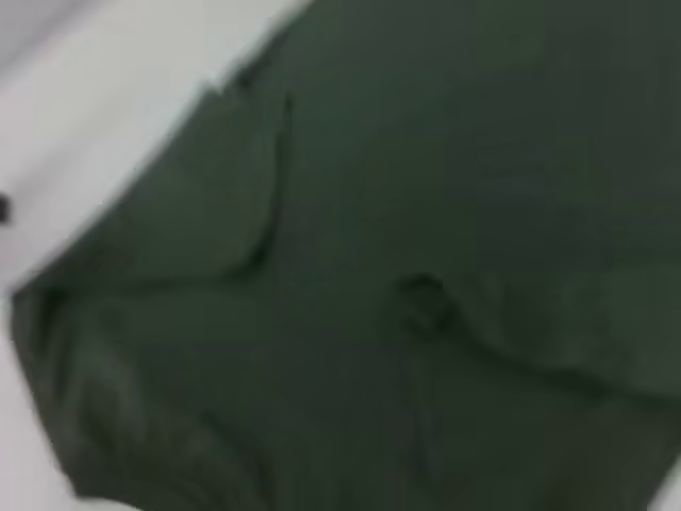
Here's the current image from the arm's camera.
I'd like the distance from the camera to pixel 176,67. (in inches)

26.8 inches

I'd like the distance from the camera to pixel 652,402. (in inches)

12.0 inches

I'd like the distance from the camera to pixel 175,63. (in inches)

27.0 inches

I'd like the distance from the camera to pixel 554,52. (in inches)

18.8 inches

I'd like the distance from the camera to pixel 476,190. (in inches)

16.5 inches

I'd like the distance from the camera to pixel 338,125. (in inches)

20.4 inches

